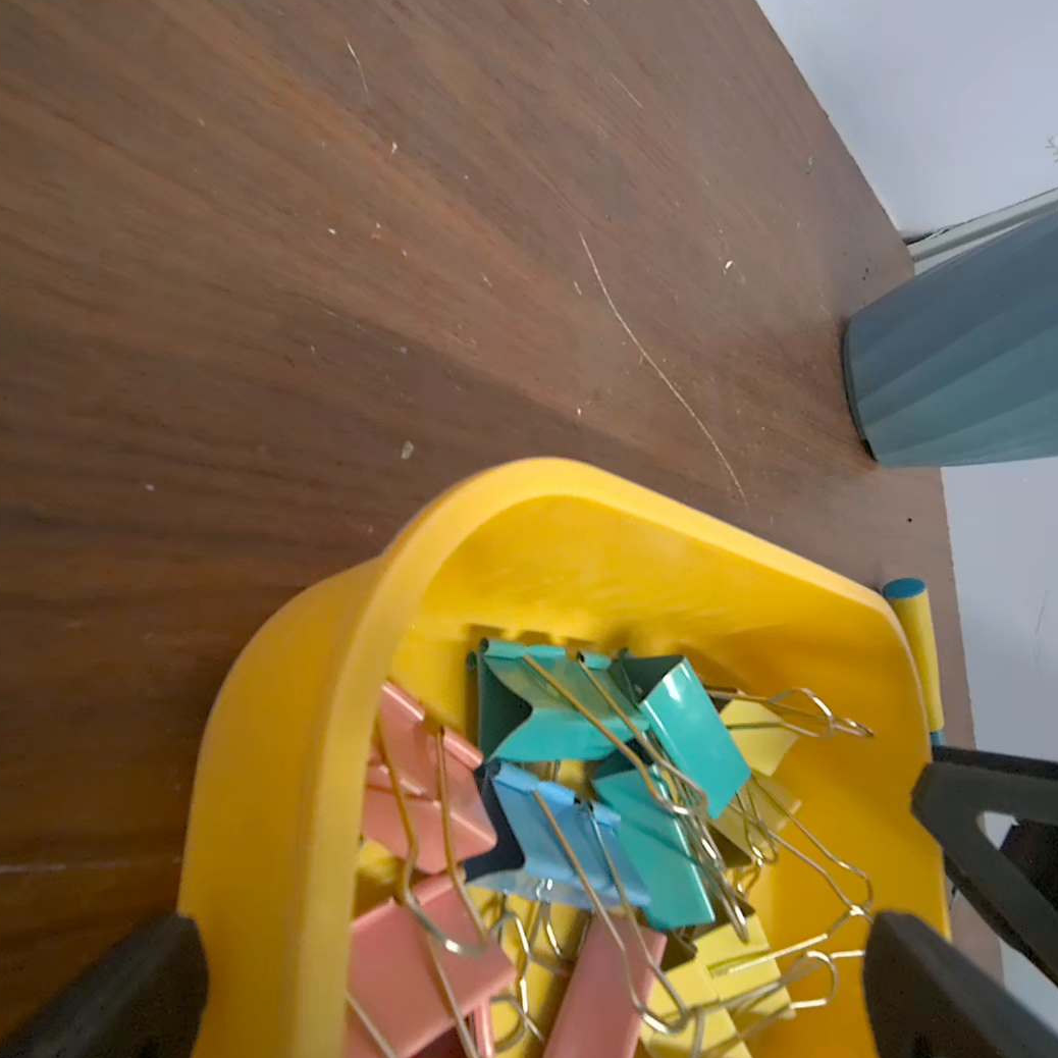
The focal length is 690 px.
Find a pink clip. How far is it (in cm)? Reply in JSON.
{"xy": [594, 1034], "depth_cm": 17.1}
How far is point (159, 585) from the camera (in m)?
0.12
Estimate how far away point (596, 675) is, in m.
0.19
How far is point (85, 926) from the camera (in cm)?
11.0
